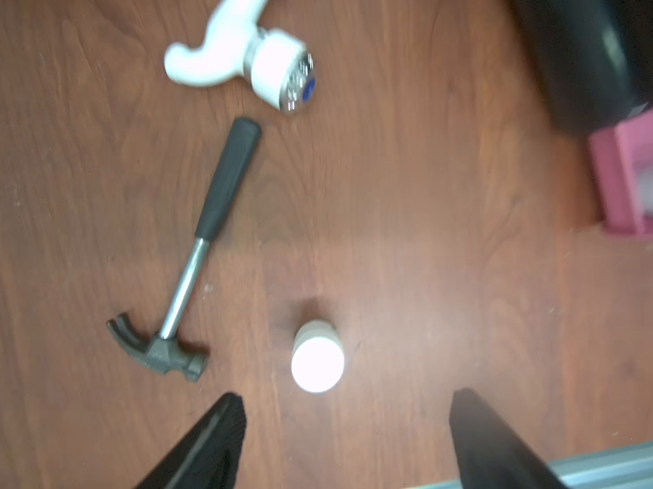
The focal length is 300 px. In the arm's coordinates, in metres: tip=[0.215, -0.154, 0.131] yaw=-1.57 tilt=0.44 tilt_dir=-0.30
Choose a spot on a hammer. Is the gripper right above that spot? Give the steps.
Hammer: pixel (157, 353)
Where the gripper would land: (327, 295)
Error right in the picture ≈ -0.110 m
Error up in the picture ≈ -0.028 m
Picture right, in the arm's axes = (cos(yaw), sin(yaw)) = (cos(-1.57), sin(-1.57)) = (0.001, -1.000)
Picture up, in the arm's axes = (-sin(yaw), cos(yaw)) = (1.000, 0.001)
Move = error right * picture right + error up * picture up = -0.110 * (0.001, -1.000) + (-0.028) * (1.000, 0.001) = (-0.028, 0.110) m
Goal = tip + move = (0.215, -0.154) + (-0.028, 0.110) = (0.187, -0.044) m
Length of the move = sqrt((-0.028)^2 + 0.110^2) = 0.114 m
Lined up (within 0.02 m)? 0.114 >= 0.02, so no
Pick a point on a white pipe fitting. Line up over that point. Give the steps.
White pipe fitting: pixel (252, 52)
Where the gripper would land: (327, 295)
Error right in the picture ≈ -0.046 m
Error up in the picture ≈ 0.145 m
Picture right, in the arm's axes = (cos(yaw), sin(yaw)) = (cos(-1.57), sin(-1.57)) = (0.001, -1.000)
Picture up, in the arm's axes = (-sin(yaw), cos(yaw)) = (1.000, 0.001)
Move = error right * picture right + error up * picture up = -0.046 * (0.001, -1.000) + 0.145 * (1.000, 0.001) = (0.145, 0.046) m
Goal = tip + move = (0.215, -0.154) + (0.145, 0.046) = (0.360, -0.108) m
Length of the move = sqrt(0.145^2 + 0.046^2) = 0.152 m
Already lined up (within 0.02 m)? 0.152 >= 0.02, so no
